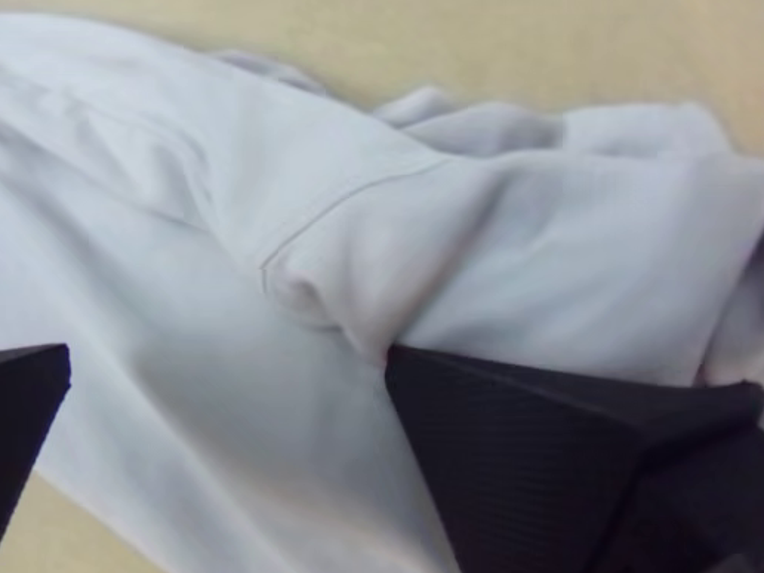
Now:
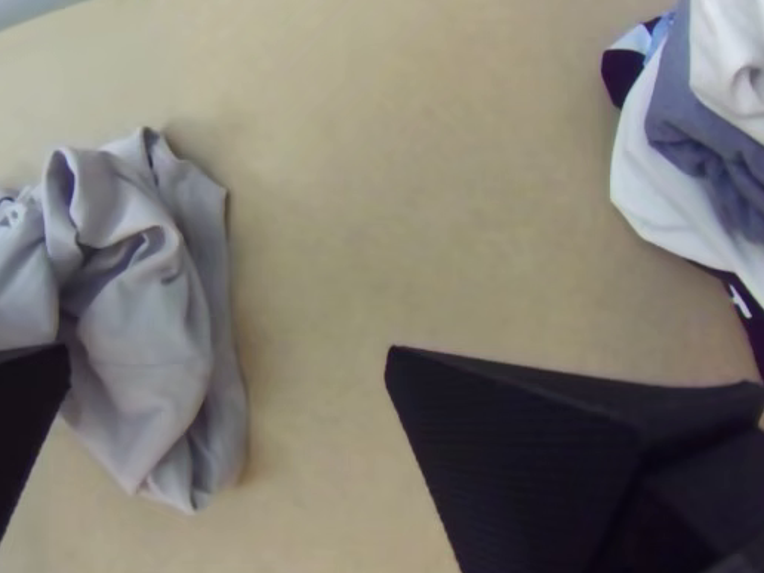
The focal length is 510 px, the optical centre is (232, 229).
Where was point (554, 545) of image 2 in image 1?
on the gripper
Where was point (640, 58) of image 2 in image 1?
out of view
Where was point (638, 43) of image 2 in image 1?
out of view
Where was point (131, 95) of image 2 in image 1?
out of view
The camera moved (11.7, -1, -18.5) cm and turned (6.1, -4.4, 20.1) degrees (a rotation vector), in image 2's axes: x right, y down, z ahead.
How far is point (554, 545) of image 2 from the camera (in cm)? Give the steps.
Match in image 1: it moves with the camera, so can't triangulate
Depth: about 4.8 cm
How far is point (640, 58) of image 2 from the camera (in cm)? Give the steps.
Match in image 1: out of view, so can't triangulate
Depth: about 18.7 cm
